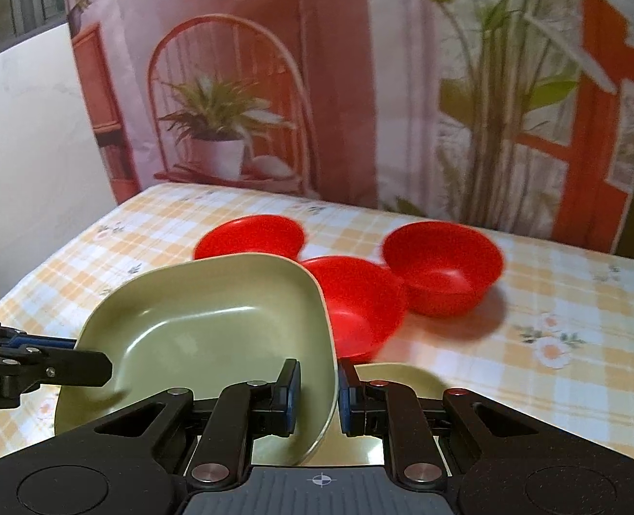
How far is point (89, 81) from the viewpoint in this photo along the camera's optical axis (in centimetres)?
75.2

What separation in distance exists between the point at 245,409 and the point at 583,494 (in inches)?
2.91

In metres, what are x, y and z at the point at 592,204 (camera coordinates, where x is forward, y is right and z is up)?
(0.391, 0.379, 0.080)

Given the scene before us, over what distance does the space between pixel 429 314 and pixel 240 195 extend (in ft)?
1.263

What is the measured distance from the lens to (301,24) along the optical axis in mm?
462

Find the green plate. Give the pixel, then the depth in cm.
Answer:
[209, 331], 18.1 cm

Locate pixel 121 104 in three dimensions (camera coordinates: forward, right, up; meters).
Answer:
(0.747, -0.483, 0.386)

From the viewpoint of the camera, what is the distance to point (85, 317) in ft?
1.200

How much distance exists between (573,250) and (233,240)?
16.90 inches

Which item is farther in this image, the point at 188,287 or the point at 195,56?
the point at 195,56

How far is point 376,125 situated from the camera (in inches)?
20.13

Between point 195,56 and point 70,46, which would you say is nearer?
point 195,56

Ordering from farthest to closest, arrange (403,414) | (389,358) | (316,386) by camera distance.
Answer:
1. (389,358)
2. (316,386)
3. (403,414)

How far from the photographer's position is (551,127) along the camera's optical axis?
37.5 cm

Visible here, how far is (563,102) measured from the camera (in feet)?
1.146

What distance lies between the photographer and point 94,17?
24.38 inches

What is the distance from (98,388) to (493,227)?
20.70 inches

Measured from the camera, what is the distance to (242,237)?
404mm
